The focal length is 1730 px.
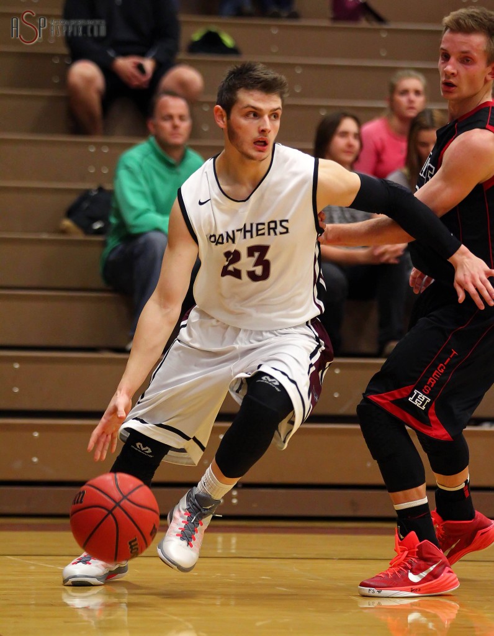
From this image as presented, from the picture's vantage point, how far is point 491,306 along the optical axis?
21.4ft

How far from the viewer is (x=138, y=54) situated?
13.6m

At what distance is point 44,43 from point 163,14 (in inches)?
65.3

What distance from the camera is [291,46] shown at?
599 inches

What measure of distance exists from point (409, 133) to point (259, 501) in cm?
238

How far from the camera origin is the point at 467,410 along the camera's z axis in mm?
6617

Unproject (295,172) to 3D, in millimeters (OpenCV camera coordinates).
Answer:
(187, -557, 6645)

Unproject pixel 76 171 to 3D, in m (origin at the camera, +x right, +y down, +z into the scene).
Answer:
(-1.27, -1.09, 12.94)

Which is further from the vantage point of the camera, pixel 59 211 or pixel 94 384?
pixel 59 211

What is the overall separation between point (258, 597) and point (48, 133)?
27.1 feet

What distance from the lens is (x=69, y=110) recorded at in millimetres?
13711

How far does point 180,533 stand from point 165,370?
2.24 ft

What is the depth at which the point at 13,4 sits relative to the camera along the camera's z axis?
14820 mm

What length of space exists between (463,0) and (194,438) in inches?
402

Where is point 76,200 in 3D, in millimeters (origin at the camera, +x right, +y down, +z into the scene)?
(-1192, -820, 12094)

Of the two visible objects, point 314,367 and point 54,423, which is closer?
point 314,367

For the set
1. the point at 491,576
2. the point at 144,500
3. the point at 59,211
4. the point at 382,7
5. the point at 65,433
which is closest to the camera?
the point at 144,500

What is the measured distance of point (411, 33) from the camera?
15305 millimetres

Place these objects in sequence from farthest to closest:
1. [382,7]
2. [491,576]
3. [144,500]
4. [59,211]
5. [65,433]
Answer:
[382,7] > [59,211] > [65,433] > [491,576] > [144,500]

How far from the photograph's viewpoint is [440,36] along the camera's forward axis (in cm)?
1527

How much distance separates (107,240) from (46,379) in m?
1.35

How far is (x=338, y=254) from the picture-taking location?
10.3 m

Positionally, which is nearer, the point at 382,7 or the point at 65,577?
the point at 65,577
